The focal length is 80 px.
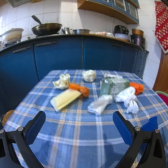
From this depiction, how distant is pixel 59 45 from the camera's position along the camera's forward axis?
52.2 cm

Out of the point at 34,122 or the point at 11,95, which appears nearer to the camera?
the point at 34,122

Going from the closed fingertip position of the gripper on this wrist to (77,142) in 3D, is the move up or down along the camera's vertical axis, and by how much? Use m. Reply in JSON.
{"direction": "down", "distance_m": 0.067}

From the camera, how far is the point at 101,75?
0.41 meters

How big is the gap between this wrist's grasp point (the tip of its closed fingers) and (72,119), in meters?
0.06

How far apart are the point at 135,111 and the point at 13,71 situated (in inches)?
29.42

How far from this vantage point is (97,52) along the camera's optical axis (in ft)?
2.18

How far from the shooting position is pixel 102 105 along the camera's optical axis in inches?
7.30

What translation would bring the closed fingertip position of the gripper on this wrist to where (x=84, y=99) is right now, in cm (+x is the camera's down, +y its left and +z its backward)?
(0.4, -0.7, -10.9)

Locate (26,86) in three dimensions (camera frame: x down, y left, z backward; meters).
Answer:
(0.011, 0.468, -0.531)

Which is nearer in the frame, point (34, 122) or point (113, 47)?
point (34, 122)

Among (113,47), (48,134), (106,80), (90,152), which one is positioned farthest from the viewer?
(113,47)

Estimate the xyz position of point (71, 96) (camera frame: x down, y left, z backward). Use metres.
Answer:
(0.033, 0.034, -0.214)

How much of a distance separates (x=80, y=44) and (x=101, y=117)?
1.858ft

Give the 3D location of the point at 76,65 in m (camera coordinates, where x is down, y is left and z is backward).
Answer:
(-0.151, 0.059, -0.647)

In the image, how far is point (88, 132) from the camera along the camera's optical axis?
0.14 metres

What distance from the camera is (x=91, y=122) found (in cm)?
16.2

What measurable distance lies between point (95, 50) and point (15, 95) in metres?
0.82

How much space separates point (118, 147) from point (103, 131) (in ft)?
0.16

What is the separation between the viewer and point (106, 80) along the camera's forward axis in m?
0.23

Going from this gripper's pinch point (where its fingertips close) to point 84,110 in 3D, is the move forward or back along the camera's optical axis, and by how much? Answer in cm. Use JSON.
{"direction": "forward", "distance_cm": 6.7}

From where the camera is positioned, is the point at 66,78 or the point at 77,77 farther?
the point at 77,77

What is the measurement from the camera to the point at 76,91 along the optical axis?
227 mm

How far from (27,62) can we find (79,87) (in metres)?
0.49

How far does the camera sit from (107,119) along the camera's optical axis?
6.65 inches

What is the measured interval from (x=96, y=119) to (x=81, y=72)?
0.32 meters

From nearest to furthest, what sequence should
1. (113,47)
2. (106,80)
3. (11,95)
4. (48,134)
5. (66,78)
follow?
(48,134) < (106,80) < (66,78) < (11,95) < (113,47)
